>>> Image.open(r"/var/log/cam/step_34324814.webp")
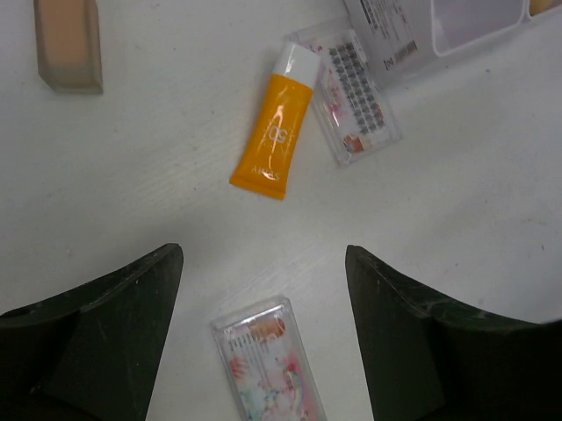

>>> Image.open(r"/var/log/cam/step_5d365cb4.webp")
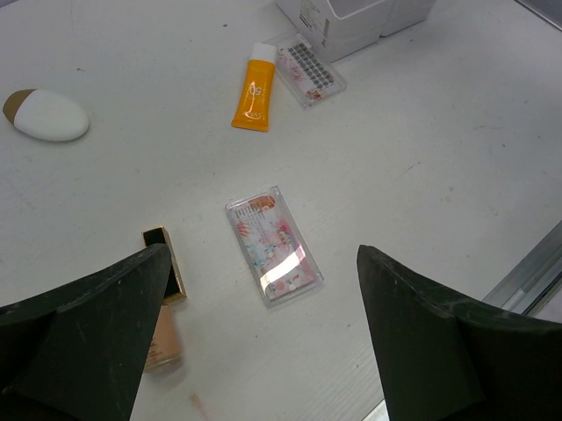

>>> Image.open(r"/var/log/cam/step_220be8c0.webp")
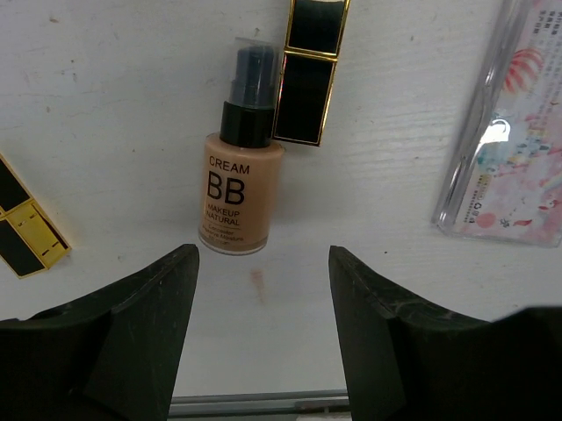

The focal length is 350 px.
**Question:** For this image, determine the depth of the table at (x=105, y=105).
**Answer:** about 175mm

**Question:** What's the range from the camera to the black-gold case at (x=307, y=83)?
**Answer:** about 143mm

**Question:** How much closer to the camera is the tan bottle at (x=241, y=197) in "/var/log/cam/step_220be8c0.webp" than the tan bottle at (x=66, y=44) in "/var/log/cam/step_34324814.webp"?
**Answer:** 58mm

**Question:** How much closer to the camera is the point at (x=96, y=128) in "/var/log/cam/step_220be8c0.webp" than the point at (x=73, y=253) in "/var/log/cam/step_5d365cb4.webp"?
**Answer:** 183mm

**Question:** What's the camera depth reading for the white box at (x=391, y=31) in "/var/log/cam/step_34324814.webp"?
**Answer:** about 268mm

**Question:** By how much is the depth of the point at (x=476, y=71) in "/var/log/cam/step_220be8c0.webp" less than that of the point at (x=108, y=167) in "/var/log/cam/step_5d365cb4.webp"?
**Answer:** 245mm

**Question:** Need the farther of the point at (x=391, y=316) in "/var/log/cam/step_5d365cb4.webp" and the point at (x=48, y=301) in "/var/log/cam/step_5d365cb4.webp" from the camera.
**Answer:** the point at (x=391, y=316) in "/var/log/cam/step_5d365cb4.webp"

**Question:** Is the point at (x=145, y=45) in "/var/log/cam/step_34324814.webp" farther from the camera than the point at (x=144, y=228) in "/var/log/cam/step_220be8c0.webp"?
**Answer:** yes

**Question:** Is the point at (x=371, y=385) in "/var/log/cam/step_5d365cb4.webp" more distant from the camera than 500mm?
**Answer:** no

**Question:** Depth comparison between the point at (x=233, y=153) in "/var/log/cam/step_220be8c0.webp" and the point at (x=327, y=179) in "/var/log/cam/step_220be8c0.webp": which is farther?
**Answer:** the point at (x=327, y=179) in "/var/log/cam/step_220be8c0.webp"

